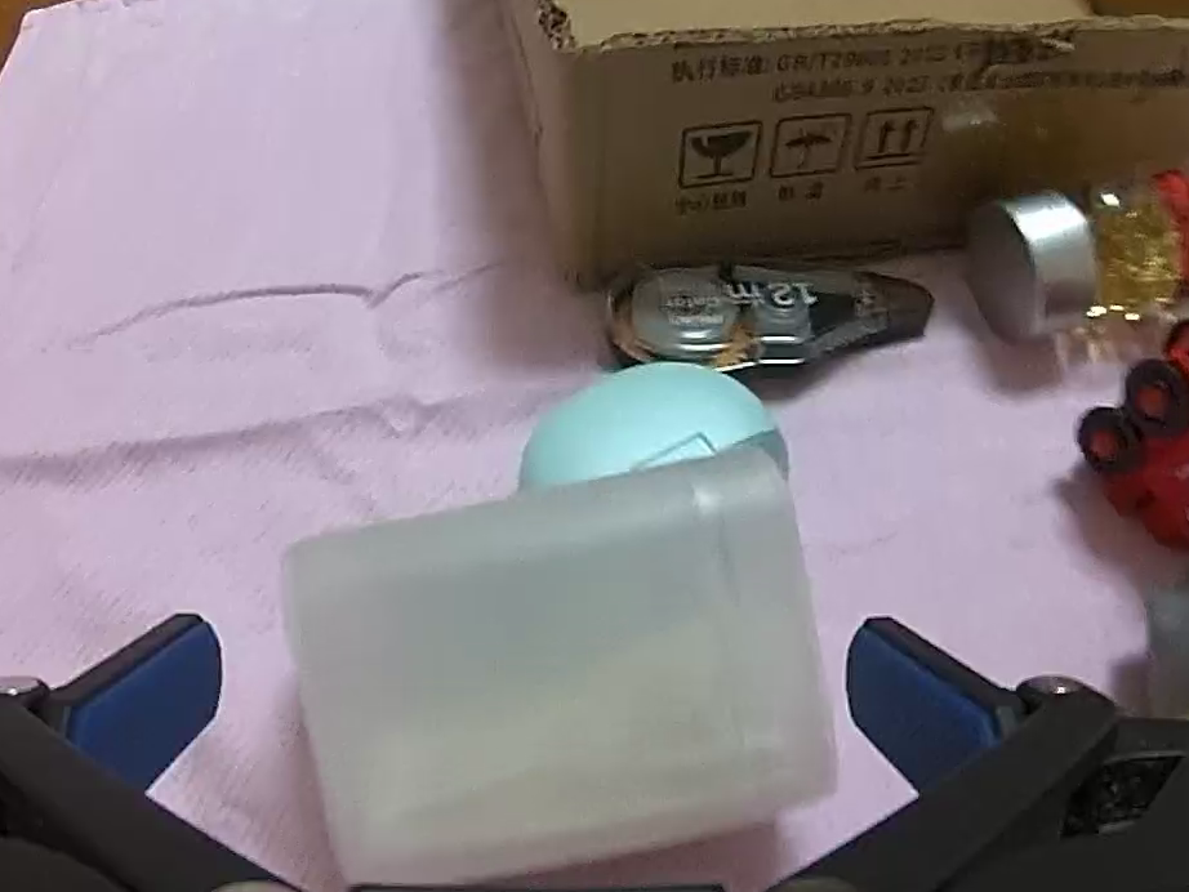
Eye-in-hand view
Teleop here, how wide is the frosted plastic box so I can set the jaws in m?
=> 0.074 m.
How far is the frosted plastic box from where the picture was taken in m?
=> 0.130 m.
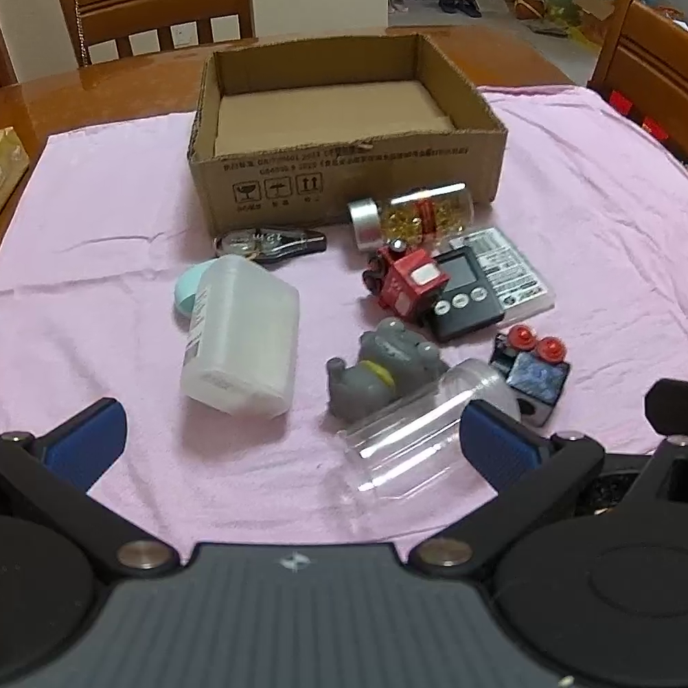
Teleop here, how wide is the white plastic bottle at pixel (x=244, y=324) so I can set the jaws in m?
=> 0.064 m.
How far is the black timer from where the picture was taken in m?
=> 0.330 m.
